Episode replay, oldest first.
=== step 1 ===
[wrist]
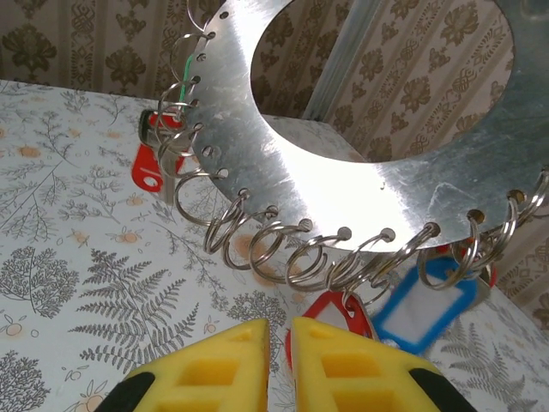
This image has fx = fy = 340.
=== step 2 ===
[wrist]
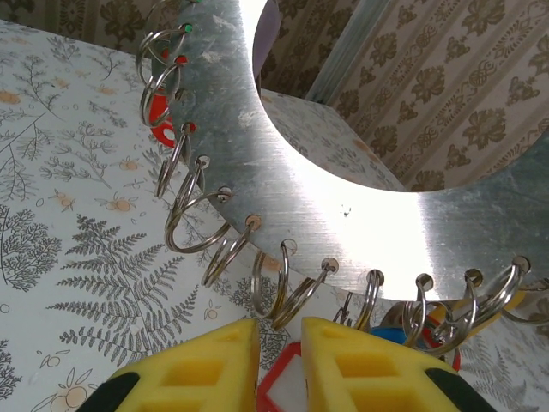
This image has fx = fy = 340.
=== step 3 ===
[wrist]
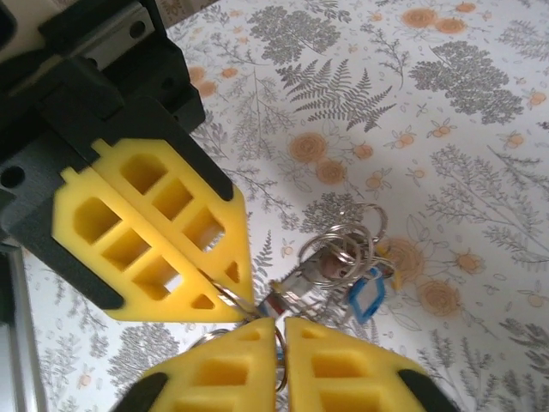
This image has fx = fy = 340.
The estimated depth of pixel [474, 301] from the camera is 24.8 cm.
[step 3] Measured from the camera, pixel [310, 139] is 35.9 cm away.
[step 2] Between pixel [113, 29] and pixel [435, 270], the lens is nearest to pixel [435, 270].
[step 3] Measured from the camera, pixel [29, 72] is 9.7 cm away.
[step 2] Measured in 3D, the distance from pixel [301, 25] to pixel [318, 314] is 61.5 cm.
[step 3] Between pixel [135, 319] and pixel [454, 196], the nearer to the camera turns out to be pixel [135, 319].
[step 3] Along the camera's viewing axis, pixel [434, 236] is 27.9 cm out.
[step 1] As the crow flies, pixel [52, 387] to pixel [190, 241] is 17.5 cm.
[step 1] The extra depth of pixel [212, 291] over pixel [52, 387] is 10.4 cm.
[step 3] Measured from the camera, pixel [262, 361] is 6.7 cm away.
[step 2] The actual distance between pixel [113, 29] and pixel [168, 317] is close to 52.3 cm.
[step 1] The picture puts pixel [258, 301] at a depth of 33.6 cm.
